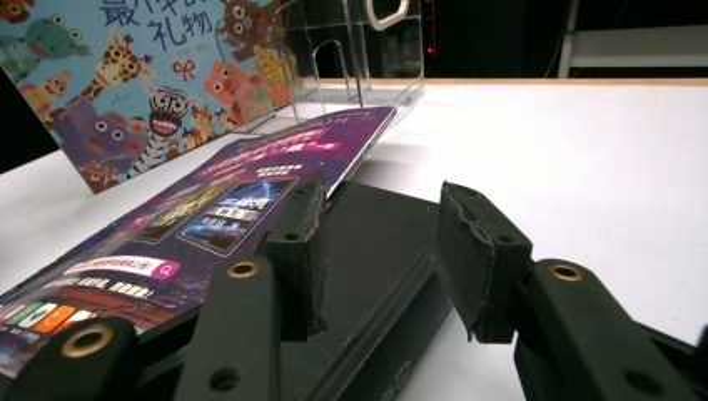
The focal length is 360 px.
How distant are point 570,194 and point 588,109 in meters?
0.141

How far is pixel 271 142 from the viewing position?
284mm

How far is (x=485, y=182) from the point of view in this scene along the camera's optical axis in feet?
0.854

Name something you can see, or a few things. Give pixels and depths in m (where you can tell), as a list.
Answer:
- clear acrylic rack [334,50]
- black notebook [376,221]: 0.183 m
- purple magazine [207,201]: 0.220 m

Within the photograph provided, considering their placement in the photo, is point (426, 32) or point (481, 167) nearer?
point (481, 167)

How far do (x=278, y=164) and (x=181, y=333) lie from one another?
0.180 metres

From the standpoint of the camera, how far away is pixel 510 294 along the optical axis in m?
0.077

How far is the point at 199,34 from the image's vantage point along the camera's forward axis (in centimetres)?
39.1

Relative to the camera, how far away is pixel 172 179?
14.16 inches

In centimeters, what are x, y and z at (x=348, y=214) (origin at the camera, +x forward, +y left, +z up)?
(19.1, 0.2, -0.7)

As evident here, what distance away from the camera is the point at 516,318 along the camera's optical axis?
0.075 meters

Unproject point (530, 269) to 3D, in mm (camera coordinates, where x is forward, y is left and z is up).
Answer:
(74, -36, -14)

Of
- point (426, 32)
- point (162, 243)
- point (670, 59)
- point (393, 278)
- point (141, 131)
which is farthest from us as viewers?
point (426, 32)

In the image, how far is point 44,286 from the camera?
197 millimetres

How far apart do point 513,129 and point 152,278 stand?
29.7cm

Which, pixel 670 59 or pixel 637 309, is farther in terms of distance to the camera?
pixel 670 59

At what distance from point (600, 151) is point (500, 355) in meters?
0.197

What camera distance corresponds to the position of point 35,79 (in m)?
0.312
